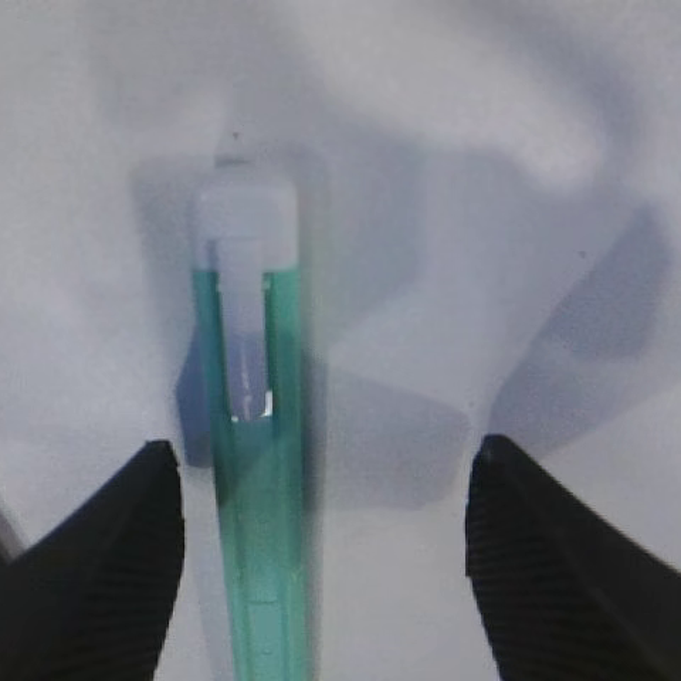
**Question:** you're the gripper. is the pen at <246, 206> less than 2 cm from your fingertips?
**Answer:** no

